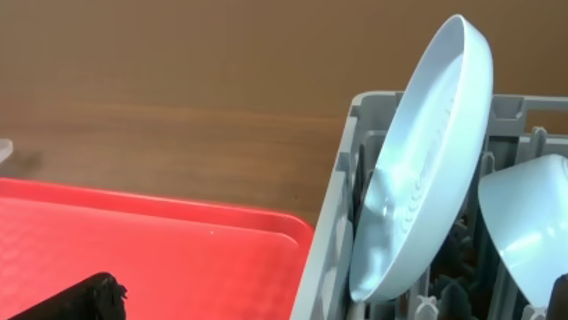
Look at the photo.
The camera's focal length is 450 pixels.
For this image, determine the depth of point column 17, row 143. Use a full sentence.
Relative to the camera, point column 17, row 143 sits at a depth of 643 mm.

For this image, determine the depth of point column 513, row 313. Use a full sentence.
Relative to the camera, point column 513, row 313 sits at a depth of 272 mm.

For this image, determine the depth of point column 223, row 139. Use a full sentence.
Relative to the camera, point column 223, row 139 sits at a depth of 609 mm.

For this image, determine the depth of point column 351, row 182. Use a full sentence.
Relative to the camera, point column 351, row 182 sits at a depth of 327 mm.

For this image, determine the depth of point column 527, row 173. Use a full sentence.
Relative to the camera, point column 527, row 173 sits at a depth of 255 mm.

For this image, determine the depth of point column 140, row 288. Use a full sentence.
Relative to the camera, point column 140, row 288 sits at a depth of 373 mm.

